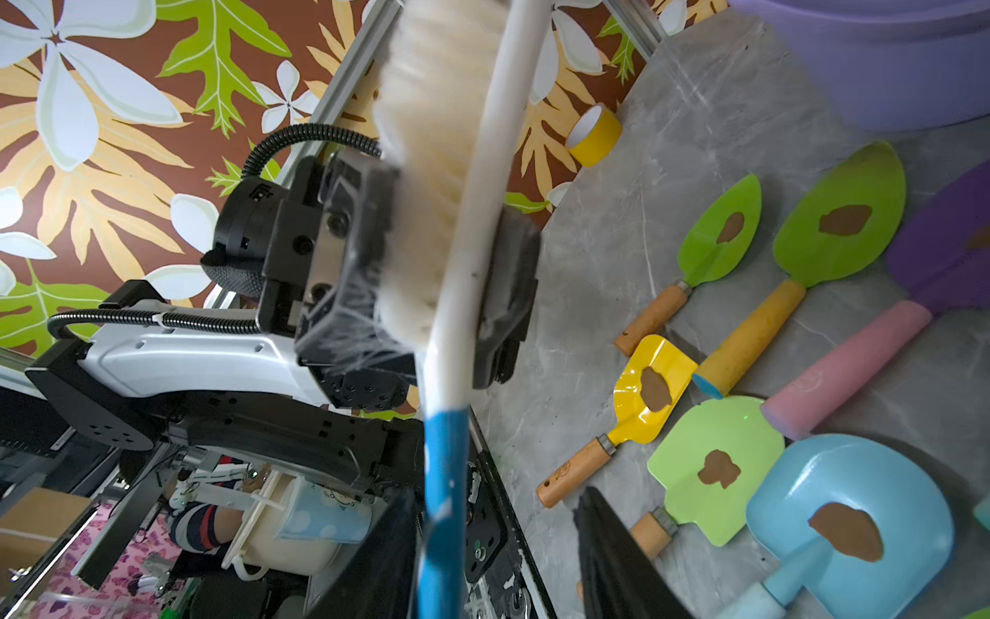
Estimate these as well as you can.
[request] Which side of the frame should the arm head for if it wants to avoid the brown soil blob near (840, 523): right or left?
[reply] left
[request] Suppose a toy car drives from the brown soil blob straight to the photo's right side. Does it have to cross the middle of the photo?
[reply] no
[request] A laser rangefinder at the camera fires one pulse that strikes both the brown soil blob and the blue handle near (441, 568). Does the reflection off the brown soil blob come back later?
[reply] yes
